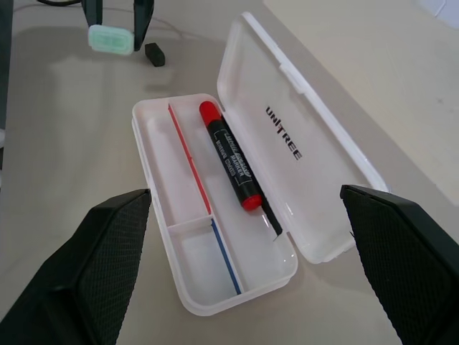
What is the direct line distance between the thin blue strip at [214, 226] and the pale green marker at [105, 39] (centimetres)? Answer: I'd say 17 centimetres.
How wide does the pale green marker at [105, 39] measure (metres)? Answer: That'd be about 0.02 metres.
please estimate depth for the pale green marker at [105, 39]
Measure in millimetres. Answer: Close to 225 millimetres.
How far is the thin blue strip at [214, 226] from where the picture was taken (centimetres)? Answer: 22 centimetres or so.
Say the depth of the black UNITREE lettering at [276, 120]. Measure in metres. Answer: It's roughly 0.22 metres from the lens.
